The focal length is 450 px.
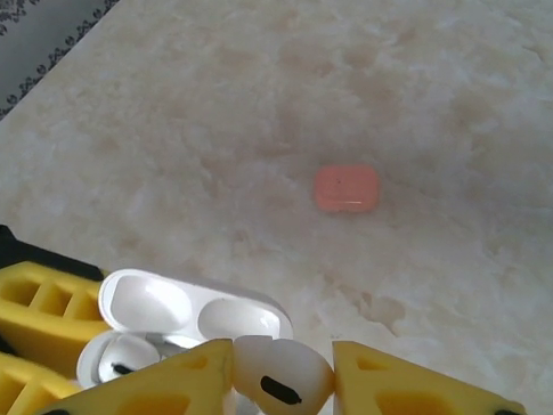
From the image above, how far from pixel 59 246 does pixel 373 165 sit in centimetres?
33.5

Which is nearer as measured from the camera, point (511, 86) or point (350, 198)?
point (350, 198)

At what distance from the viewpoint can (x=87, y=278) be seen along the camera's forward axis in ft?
0.50

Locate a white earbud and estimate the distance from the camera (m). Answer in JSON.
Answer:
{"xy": [278, 371], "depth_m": 0.084}

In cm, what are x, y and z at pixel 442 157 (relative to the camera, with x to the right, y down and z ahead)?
(15.9, -4.7, 42.4)

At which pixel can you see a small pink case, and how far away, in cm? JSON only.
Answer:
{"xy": [347, 187], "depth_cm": 41.1}

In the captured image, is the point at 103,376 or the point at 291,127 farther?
the point at 291,127

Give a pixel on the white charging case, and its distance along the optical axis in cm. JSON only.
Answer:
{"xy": [196, 315], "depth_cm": 13.4}

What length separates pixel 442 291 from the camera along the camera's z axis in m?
0.38

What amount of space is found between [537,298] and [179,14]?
0.52 meters

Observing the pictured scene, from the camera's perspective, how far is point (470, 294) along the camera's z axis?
0.37 meters

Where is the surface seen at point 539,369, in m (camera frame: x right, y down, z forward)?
(0.201, 0.124, 0.340)

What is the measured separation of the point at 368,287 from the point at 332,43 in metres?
0.28

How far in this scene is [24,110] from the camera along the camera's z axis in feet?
1.87

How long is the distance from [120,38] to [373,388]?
0.61 meters

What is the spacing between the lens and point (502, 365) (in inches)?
13.64

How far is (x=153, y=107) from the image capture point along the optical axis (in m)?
0.52

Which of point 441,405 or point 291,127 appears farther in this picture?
point 291,127

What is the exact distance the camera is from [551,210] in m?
0.38

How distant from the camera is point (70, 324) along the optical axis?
0.14 m
